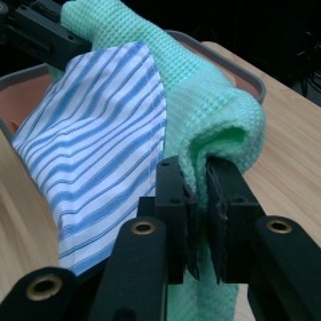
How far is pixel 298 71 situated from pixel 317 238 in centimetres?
151.2

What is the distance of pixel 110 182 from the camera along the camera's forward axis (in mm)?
119

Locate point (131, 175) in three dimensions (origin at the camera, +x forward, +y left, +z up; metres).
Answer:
(0.116, 0.011, -0.006)

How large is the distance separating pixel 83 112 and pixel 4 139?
0.936 feet

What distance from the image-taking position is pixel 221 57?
0.371 meters

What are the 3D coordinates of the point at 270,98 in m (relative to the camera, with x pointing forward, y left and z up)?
(0.464, -0.179, 0.101)

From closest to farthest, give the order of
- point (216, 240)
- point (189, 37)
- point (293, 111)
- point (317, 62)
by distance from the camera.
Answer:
point (216, 240) < point (189, 37) < point (293, 111) < point (317, 62)

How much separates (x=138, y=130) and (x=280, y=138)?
32.8 centimetres

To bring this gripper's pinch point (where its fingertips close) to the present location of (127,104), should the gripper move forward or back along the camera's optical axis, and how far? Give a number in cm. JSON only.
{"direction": "forward", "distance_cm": 2.8}

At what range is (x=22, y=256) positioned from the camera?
0.284m

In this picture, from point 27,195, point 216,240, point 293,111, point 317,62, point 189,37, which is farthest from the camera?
point 317,62

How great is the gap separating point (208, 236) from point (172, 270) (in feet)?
0.060

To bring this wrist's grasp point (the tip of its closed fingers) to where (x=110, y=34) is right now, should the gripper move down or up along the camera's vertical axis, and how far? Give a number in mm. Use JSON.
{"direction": "up", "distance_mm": 70}

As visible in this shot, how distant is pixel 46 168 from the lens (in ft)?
0.441

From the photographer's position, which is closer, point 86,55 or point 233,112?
point 233,112

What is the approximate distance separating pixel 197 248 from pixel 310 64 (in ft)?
6.025

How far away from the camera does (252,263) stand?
73mm

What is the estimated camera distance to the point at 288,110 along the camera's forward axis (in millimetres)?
447

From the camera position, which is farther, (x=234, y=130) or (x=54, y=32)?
(x=54, y=32)

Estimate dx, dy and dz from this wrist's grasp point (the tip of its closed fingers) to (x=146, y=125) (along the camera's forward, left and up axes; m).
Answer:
(0.015, 0.018, 0.022)

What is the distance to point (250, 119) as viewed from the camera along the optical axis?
0.089 m

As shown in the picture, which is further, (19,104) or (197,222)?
(19,104)

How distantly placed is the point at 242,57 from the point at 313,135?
1.287m

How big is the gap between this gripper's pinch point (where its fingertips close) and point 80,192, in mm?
46

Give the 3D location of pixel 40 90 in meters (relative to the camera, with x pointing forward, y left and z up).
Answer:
(0.353, 0.144, 0.084)

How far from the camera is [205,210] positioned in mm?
90

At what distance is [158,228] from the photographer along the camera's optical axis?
6.7 centimetres
